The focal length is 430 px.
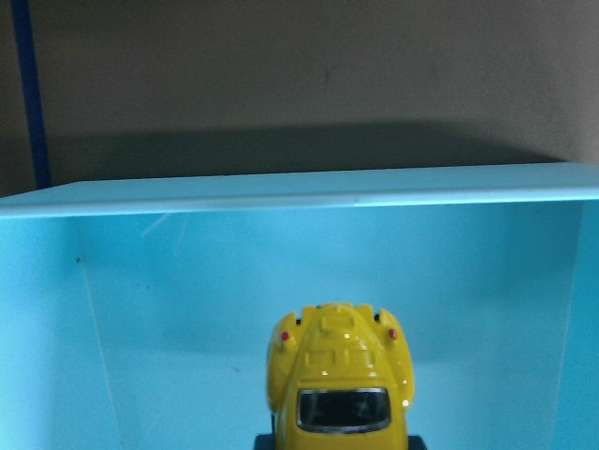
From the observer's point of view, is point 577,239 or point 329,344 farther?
point 577,239

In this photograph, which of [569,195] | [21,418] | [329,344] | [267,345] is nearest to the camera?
[329,344]

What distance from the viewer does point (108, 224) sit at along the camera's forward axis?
0.269 metres

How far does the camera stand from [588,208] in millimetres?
246

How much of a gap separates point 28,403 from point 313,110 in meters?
0.218

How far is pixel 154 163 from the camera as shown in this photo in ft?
0.851

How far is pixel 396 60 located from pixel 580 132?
0.111 meters

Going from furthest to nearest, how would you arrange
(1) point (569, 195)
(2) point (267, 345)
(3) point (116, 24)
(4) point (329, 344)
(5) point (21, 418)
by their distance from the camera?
(2) point (267, 345) → (3) point (116, 24) → (5) point (21, 418) → (1) point (569, 195) → (4) point (329, 344)

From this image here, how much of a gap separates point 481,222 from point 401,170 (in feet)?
0.198

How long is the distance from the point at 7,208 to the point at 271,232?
0.138 m

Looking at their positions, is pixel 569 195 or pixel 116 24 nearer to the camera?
pixel 569 195

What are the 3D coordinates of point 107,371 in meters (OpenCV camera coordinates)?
(-0.132, 0.102, 0.296)

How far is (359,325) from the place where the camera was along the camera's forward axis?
0.133m

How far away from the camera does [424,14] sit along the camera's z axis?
0.751 ft

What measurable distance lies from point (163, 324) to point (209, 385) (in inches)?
2.16

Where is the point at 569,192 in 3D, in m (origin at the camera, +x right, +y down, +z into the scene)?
(0.096, -0.011, 0.154)

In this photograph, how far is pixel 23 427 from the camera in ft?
0.719

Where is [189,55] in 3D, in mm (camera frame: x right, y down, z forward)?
(-61, -93, 241)

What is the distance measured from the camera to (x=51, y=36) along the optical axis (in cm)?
24.2

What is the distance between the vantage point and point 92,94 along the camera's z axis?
250mm

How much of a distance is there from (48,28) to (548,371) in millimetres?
369

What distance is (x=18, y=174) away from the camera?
26.7cm

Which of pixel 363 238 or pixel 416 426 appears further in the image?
pixel 416 426
